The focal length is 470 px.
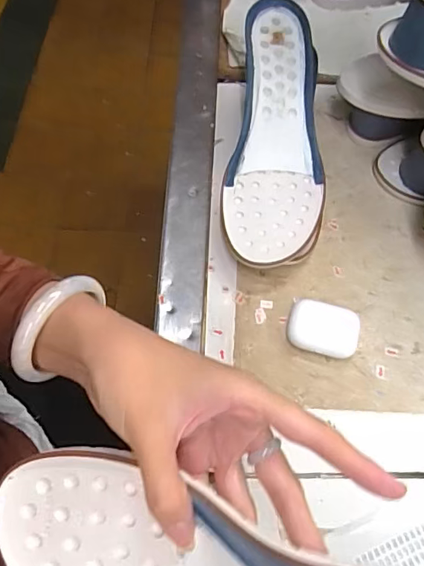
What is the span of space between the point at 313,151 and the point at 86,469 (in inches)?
13.37

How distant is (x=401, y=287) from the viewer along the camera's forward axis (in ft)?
1.417

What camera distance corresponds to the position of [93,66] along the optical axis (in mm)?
1700

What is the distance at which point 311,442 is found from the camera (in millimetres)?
242

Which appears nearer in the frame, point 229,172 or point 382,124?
point 229,172

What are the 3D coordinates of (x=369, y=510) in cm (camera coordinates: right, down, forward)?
(11.4, 16.3, 34.8)

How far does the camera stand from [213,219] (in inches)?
18.64

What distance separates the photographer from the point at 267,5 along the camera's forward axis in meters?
0.442

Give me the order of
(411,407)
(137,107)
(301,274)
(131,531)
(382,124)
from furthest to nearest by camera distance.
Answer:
(137,107) > (382,124) > (301,274) > (411,407) > (131,531)

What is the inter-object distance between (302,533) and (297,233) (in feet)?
0.833

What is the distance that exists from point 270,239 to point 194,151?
16.9 centimetres

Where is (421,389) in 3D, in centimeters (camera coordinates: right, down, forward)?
(17.5, 8.8, 39.3)

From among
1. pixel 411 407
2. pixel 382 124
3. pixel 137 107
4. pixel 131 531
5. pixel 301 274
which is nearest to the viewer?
pixel 131 531

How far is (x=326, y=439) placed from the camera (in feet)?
0.788

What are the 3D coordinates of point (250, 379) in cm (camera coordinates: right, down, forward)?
(2.0, 5.0, 25.0)

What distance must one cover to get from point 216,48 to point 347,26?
0.175 m

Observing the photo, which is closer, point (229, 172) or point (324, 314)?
point (324, 314)

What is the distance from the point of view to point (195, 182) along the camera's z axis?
51.1 centimetres

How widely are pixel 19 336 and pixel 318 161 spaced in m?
0.310

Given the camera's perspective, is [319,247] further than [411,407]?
Yes

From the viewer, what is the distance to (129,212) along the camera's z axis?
56.95 inches

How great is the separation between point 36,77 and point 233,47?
139.5 centimetres

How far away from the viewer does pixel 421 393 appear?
0.392 meters
